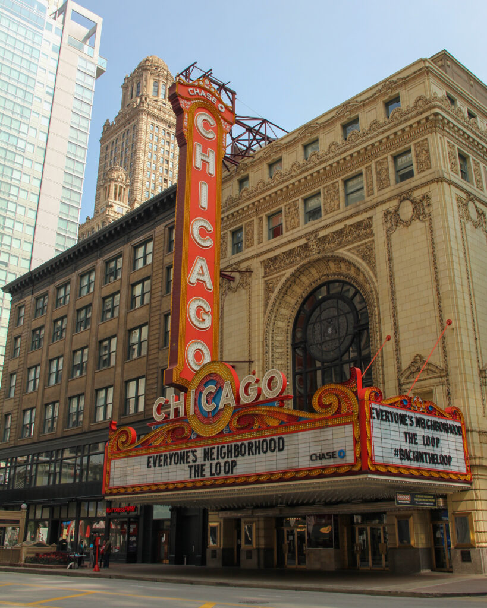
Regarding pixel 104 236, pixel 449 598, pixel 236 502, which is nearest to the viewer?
pixel 449 598

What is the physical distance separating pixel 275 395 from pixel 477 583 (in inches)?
340

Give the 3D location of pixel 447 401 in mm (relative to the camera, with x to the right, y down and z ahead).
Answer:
(7789, 3713, 22891)

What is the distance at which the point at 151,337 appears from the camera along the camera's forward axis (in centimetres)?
3934

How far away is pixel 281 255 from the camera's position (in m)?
32.1

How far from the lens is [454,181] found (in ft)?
86.1

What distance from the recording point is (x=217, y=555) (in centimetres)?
3092

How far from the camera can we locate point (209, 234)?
103 ft

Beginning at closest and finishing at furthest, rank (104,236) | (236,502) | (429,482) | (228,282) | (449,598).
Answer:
1. (449,598)
2. (429,482)
3. (236,502)
4. (228,282)
5. (104,236)

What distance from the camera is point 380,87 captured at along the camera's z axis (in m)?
29.5

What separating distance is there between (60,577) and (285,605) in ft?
53.6

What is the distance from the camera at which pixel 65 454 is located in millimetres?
43938

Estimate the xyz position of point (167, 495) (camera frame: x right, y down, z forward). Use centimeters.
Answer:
(-321, 815, 2547)

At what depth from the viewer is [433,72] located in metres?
27.5

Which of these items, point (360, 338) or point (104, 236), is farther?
point (104, 236)

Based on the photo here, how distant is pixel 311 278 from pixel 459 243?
26.4 ft

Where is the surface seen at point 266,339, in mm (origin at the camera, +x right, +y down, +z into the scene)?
(1182, 1851, 31359)

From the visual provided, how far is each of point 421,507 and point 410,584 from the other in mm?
3522

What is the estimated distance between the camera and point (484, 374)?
2356 cm

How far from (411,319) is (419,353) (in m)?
1.58

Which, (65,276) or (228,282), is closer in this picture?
(228,282)

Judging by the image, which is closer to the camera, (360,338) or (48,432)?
(360,338)

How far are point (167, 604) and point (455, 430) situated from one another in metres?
12.8
